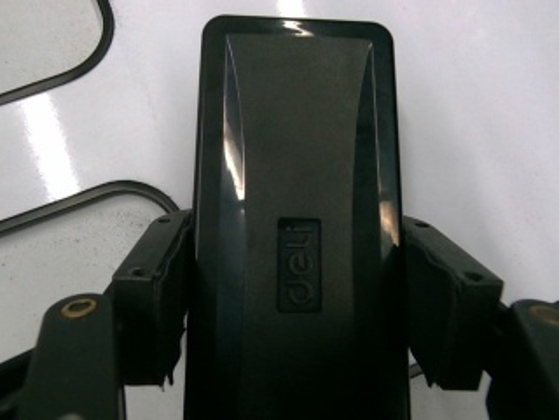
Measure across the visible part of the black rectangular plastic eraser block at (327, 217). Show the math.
Real size: about 4.2 cm
Edges: (196, 217), (399, 217)
Apparent size = 399 - 196 = 203 px
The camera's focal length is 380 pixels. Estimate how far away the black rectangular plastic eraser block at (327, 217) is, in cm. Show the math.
Depth = focal length * real size / apparent size = 380 * 4.2 / 203 = 7.9 cm
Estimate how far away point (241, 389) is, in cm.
7.3
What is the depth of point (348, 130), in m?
0.082
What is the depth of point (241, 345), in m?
0.074
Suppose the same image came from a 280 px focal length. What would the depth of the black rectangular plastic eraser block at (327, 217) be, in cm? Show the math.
Depth = focal length * real size / apparent size = 280 * 4.2 / 203 = 5.8 cm
